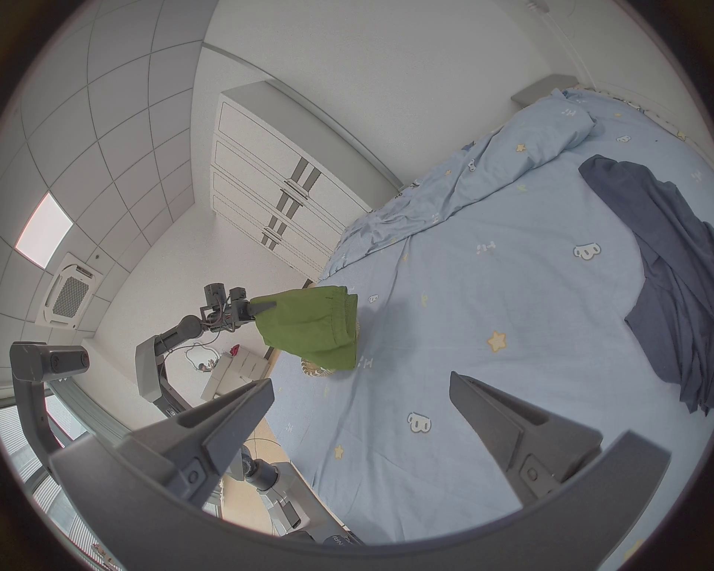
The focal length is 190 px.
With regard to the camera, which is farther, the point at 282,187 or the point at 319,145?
the point at 282,187

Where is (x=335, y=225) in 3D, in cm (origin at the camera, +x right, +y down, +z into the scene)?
(-18.8, -53.8, 167.4)

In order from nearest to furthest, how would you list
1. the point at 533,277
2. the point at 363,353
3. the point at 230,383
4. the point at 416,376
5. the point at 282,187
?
the point at 533,277 < the point at 416,376 < the point at 363,353 < the point at 282,187 < the point at 230,383

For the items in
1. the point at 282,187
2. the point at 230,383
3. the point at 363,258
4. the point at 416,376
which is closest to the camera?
the point at 416,376

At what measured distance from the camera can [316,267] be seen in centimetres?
238.8

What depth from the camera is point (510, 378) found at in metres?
0.226

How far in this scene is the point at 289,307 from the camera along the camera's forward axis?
435 millimetres

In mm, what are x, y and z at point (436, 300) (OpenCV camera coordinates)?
(196, 36, 452)

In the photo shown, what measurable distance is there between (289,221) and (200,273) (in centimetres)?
243.9

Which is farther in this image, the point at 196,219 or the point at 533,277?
the point at 196,219

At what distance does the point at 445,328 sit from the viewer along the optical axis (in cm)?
38.3

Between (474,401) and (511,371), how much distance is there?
266 mm

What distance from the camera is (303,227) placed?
1827mm

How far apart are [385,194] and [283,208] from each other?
3.138 feet

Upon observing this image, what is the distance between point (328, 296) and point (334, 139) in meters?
1.529

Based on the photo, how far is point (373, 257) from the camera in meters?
0.918

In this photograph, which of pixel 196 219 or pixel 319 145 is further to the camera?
pixel 196 219

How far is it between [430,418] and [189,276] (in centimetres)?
400.5

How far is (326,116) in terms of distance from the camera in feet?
4.252

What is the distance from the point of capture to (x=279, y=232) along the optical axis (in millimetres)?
2031

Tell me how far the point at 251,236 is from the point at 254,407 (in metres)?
2.716

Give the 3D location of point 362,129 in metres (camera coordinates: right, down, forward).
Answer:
(0.054, -1.293, 1.323)

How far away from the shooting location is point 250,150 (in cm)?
123.5
